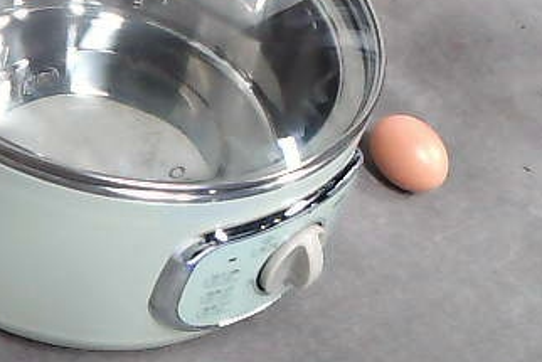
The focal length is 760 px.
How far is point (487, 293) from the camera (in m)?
0.489
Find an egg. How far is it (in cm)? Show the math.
Location: (409, 150)
Endpoints: (381, 181), (434, 129)
Apparent size = sqrt((434 - 381)^2 + (181 - 129)^2) = 74 px
True size: about 4.9 cm
Distance from the camera = focal length * true size / apparent size = 760 * 4.9 / 74 = 50.3 cm
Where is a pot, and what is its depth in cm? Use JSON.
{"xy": [27, 236], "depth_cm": 29.6}
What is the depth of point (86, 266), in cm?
30.5
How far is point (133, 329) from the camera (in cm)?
34.4
